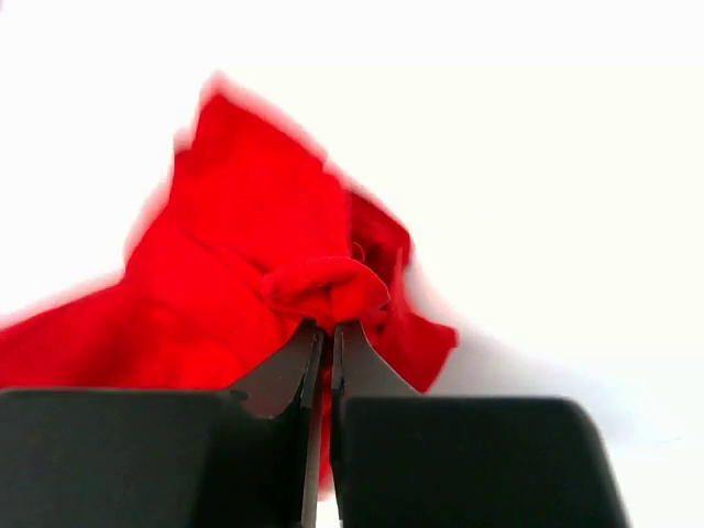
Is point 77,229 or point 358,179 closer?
point 358,179

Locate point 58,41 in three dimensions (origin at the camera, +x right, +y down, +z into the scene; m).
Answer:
(-0.266, -0.208, 0.385)

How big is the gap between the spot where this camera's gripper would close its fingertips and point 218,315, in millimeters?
133

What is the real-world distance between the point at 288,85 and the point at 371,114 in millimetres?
70

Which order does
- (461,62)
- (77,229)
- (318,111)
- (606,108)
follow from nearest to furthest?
(606,108)
(461,62)
(318,111)
(77,229)

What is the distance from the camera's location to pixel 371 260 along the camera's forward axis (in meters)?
0.28

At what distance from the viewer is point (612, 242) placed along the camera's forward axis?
0.27 m

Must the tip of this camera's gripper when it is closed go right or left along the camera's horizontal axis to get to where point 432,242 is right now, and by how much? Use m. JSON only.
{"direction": "right", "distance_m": 0.061}

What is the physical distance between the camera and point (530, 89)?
0.28 m

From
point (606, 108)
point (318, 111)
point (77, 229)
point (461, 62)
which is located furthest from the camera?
point (77, 229)

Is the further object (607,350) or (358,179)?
(358,179)

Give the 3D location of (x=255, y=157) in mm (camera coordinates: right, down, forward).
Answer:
(-67, -78, 298)

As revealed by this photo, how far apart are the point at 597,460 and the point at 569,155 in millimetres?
282

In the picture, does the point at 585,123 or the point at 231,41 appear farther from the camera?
the point at 231,41

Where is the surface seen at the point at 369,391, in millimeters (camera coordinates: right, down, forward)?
(3, 22, 79)

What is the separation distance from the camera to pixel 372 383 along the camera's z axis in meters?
0.08

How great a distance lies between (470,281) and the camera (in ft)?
0.95

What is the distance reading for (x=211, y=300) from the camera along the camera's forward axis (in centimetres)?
26.4

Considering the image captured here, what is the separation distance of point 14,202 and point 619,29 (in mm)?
511

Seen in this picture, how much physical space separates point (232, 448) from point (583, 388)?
0.934 feet

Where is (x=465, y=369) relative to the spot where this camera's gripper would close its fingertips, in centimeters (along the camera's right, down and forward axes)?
(8.3, 5.0, 14.1)

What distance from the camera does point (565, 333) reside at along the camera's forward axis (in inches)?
10.75

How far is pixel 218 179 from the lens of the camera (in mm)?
299

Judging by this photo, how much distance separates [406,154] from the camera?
30.0cm

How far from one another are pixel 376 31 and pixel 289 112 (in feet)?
0.28

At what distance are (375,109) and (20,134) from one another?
342 millimetres

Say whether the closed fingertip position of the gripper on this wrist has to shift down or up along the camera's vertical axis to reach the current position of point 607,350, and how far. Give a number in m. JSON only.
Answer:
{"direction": "down", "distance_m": 0.033}
